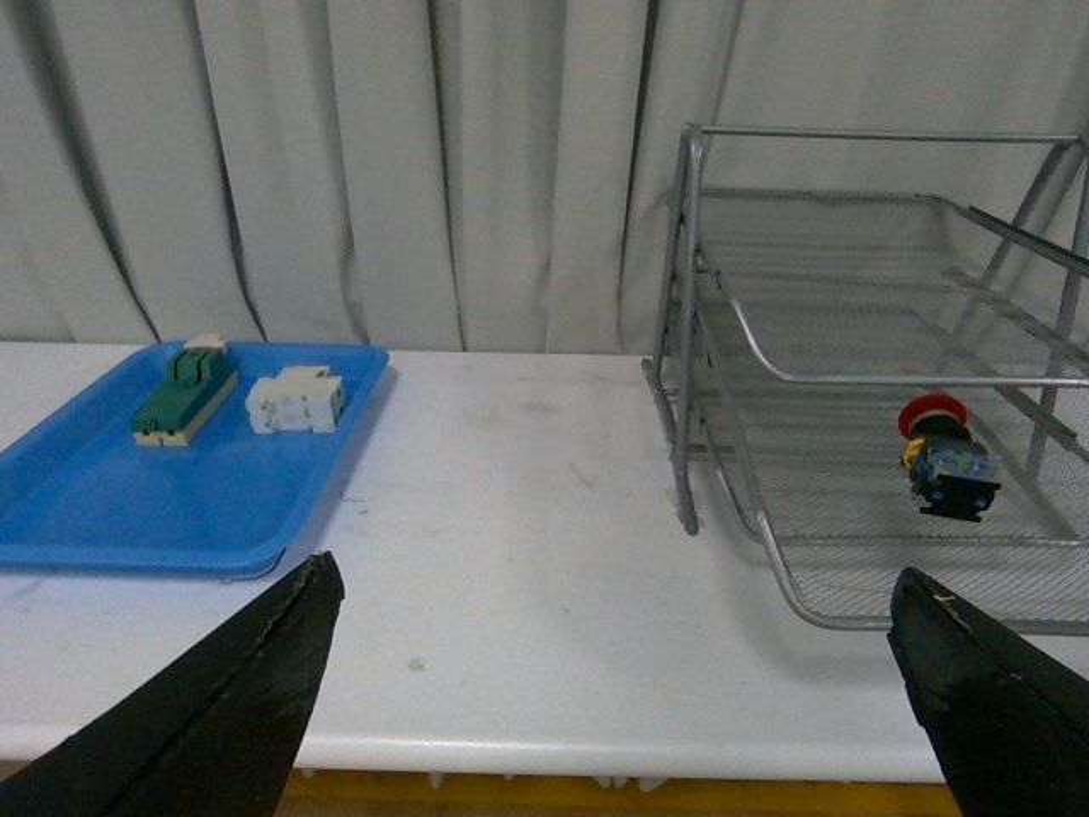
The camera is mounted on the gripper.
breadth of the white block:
83 millimeters
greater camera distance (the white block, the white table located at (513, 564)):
The white block
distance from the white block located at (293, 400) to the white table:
261 millimeters
